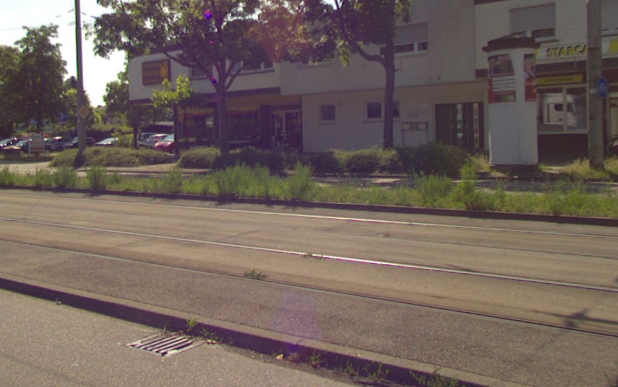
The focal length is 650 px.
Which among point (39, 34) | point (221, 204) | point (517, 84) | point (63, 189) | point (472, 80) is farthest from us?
point (39, 34)

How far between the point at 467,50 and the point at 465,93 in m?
2.76

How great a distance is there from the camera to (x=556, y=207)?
10.4m

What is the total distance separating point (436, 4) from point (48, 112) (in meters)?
30.4

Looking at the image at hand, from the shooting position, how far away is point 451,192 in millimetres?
12342

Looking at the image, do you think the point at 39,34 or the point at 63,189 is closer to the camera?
the point at 63,189

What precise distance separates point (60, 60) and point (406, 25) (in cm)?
2896

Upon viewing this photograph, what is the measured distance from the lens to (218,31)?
27.4m

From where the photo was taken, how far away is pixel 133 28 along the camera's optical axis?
24247 mm

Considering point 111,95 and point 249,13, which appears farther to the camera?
point 111,95

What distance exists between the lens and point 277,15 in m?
29.3

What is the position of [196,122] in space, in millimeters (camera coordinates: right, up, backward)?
(-7480, 4576, -42229)

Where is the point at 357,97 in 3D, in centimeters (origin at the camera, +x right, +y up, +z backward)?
(242, 481, -3359)

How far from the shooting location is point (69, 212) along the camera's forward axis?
1311cm

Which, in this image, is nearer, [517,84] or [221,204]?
[221,204]

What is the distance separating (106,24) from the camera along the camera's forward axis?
977 inches

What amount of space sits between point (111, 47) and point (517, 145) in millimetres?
16242

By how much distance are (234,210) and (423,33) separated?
19479 millimetres

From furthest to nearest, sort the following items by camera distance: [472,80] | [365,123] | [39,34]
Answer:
1. [39,34]
2. [365,123]
3. [472,80]

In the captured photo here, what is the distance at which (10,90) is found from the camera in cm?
4490

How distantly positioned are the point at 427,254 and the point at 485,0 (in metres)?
22.5

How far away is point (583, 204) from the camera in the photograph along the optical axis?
1064cm

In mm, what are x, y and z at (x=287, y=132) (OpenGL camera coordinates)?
(-1459, 3946, -42653)
